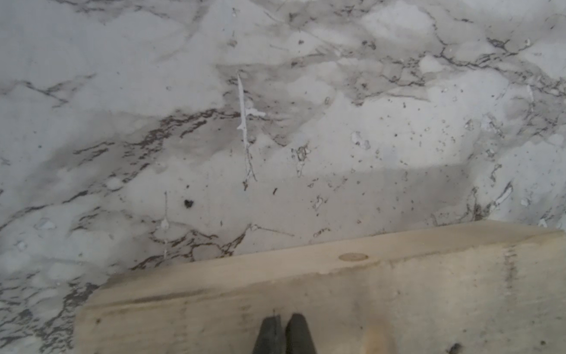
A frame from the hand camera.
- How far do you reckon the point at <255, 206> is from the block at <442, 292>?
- The distance of the point at <255, 206> from the block at <442, 292> is about 0.071 m.
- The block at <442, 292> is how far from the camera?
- The range from the camera to the block at <442, 292> is 0.099 m.
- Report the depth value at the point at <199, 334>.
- In this image, the depth of the point at <199, 334> is roughly 0.080 m.
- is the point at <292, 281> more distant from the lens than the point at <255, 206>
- No.
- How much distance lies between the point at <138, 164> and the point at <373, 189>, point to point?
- distance from the point at <138, 164> to the point at <373, 189> is roughly 0.098 m
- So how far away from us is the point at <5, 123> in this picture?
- The point at <5, 123> has a depth from the camera of 0.095 m.
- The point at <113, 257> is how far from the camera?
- Along the camera's viewing axis, the point at <113, 257> is 0.107 m out.
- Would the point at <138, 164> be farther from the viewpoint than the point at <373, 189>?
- No.
